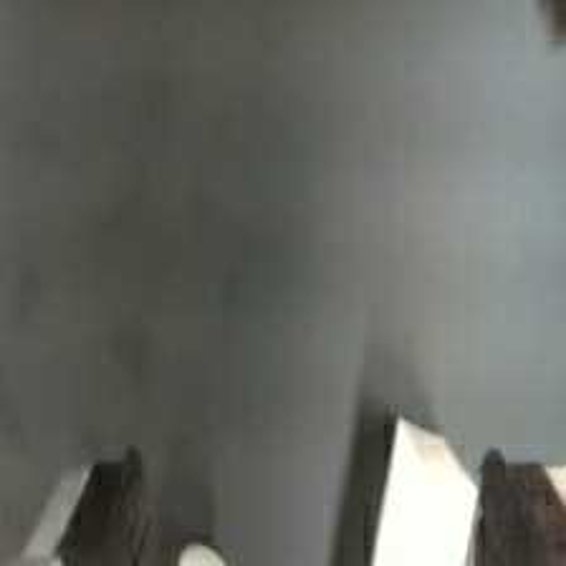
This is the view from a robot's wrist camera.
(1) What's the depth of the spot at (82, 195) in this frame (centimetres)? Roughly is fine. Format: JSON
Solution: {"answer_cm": 16}
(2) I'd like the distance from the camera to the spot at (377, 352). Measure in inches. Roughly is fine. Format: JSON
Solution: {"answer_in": 7}
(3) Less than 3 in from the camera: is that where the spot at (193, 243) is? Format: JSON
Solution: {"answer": false}
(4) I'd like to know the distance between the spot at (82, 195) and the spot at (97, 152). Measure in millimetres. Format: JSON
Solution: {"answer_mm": 12}
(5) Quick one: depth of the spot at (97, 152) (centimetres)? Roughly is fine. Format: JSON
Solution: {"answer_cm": 16}
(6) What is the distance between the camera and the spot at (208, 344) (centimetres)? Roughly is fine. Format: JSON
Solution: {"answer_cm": 17}
